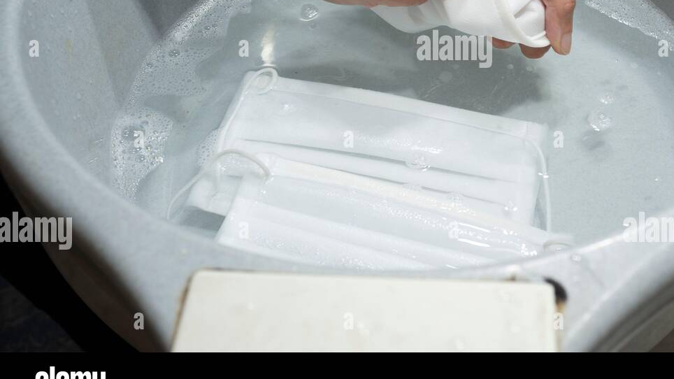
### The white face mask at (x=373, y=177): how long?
17.0 centimetres

